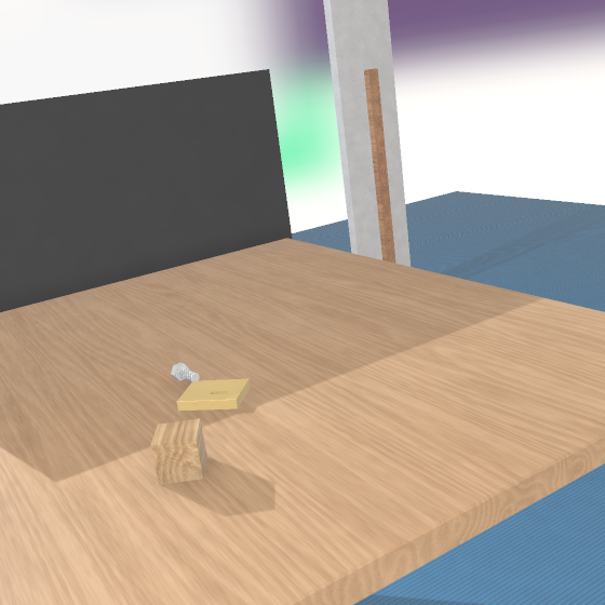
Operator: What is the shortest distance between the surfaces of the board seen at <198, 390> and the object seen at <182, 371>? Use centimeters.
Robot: 0.9
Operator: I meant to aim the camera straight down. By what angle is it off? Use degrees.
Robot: 73
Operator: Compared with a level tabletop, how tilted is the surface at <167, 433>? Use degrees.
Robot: 0
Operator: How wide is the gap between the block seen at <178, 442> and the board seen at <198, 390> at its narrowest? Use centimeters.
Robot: 10.1
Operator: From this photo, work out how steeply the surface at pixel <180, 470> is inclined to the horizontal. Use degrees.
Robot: 90
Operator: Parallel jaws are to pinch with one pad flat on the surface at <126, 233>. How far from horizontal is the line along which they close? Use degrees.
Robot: 0
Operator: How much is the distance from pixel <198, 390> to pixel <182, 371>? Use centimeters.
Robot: 6.5
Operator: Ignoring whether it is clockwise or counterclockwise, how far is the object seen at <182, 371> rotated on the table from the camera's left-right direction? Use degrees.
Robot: 49
